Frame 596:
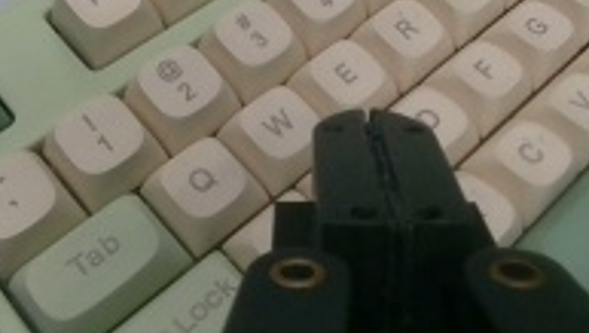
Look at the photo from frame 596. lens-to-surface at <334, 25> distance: 14.3 cm
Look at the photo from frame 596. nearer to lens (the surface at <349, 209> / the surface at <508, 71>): the surface at <349, 209>
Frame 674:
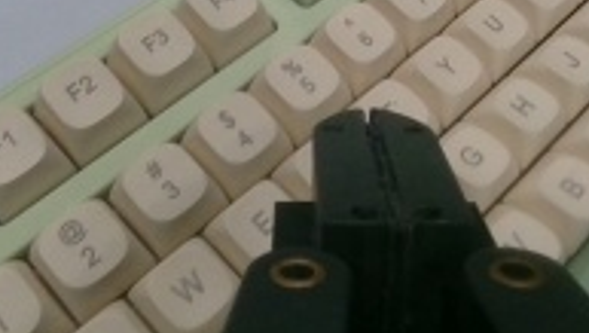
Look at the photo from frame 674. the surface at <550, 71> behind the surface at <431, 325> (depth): 7.9 cm
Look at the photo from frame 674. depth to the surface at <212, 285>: 12.5 cm
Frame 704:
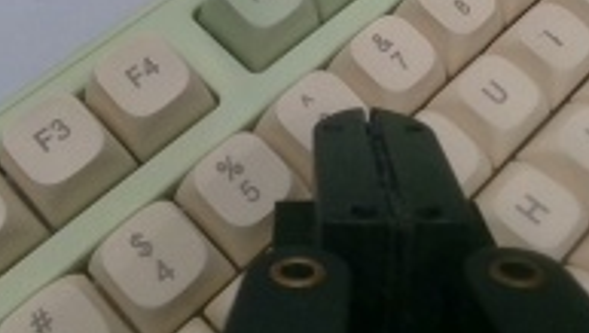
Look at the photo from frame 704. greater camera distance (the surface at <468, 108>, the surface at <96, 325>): the surface at <468, 108>
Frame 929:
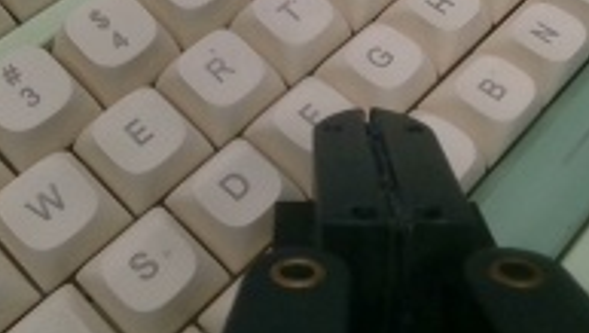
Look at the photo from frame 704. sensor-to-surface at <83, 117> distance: 11.3 cm
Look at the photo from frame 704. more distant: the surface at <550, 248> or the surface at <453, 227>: the surface at <550, 248>
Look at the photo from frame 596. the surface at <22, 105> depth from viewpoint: 13.3 cm
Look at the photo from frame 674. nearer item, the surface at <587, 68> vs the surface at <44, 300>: the surface at <44, 300>
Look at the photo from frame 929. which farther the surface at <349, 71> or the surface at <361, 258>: the surface at <349, 71>
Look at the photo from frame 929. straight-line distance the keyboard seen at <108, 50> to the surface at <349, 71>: 4.4 cm
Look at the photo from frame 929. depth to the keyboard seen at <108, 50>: 11.8 cm
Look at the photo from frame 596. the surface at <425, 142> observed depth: 8.8 cm
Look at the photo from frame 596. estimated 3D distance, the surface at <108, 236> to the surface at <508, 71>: 8.8 cm
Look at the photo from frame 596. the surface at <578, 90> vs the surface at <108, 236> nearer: the surface at <108, 236>
